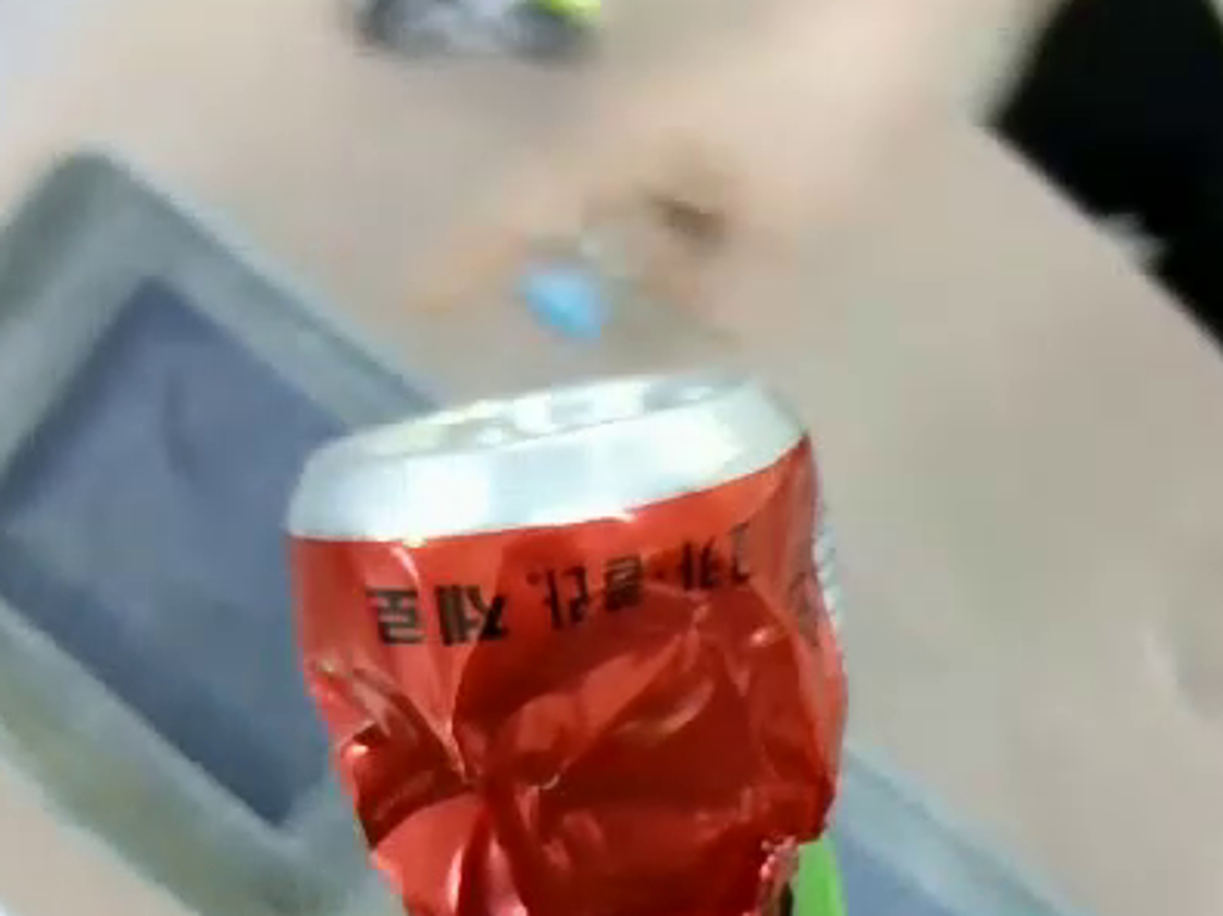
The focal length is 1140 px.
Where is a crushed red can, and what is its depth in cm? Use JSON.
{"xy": [571, 657], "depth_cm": 9.3}
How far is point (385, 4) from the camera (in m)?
0.444
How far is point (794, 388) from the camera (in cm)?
51.8
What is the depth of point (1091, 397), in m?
0.539
